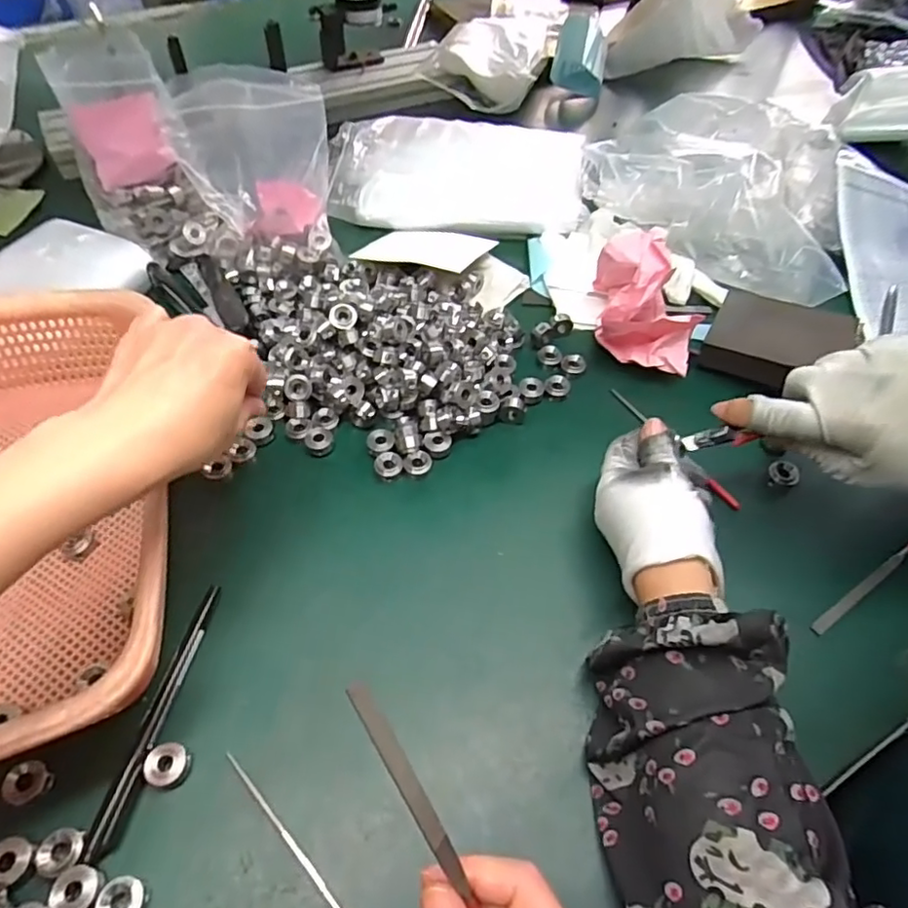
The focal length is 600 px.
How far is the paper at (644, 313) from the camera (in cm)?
48.2
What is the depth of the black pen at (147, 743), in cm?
32.0
